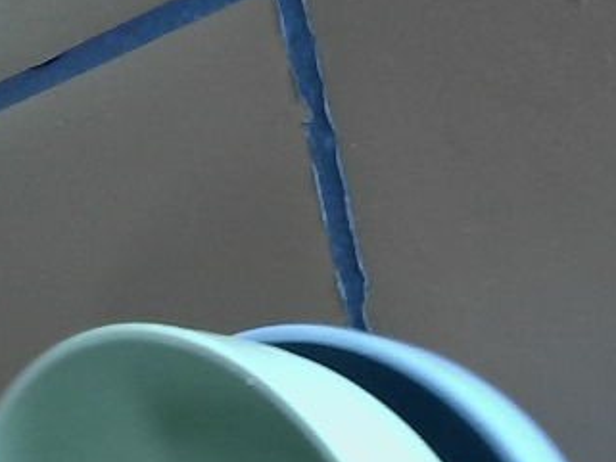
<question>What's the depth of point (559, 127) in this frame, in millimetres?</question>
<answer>About 220 millimetres from the camera.</answer>
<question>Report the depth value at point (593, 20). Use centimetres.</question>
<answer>21.6 centimetres from the camera.</answer>
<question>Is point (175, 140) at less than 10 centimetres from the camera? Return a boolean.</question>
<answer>false</answer>
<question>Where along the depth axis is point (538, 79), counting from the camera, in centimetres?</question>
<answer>Approximately 22.3 centimetres.</answer>
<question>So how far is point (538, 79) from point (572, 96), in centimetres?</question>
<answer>Approximately 1.0 centimetres.</answer>
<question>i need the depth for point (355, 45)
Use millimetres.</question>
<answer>251 millimetres.</answer>
